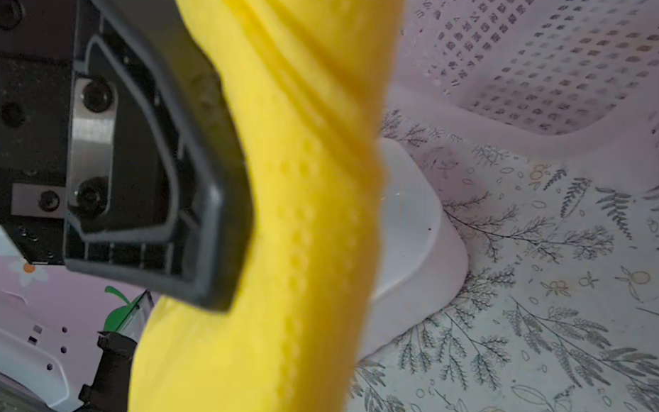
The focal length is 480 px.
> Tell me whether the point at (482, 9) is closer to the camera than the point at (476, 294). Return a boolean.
False
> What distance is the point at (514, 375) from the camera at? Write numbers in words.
Three hundred sixty-two millimetres
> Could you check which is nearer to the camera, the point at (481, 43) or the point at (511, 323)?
The point at (511, 323)
